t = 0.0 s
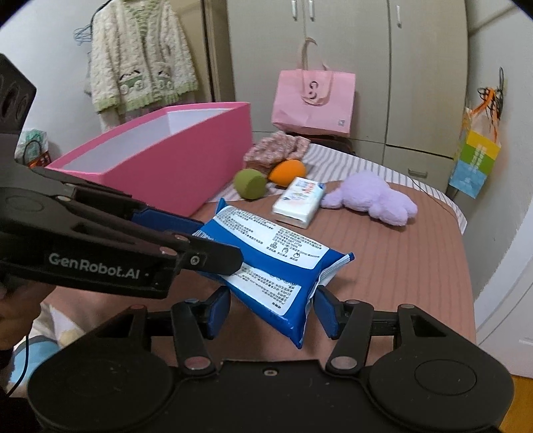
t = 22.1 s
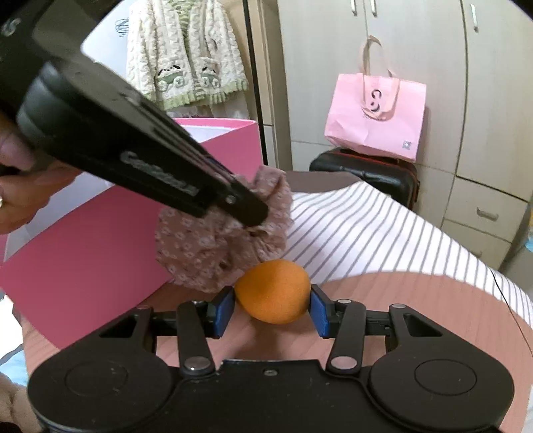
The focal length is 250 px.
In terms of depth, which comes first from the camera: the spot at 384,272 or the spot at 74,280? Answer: spot at 74,280
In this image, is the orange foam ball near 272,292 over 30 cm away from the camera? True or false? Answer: False.
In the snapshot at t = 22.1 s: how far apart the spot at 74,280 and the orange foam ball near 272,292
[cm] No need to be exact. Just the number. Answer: 15
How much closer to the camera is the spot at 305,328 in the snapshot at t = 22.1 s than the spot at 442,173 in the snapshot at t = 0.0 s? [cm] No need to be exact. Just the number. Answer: 73
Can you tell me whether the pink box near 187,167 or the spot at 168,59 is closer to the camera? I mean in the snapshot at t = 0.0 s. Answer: pink box near 187,167
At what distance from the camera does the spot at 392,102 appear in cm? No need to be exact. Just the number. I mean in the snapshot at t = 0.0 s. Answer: 82
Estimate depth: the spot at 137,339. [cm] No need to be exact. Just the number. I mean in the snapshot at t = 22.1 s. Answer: 6
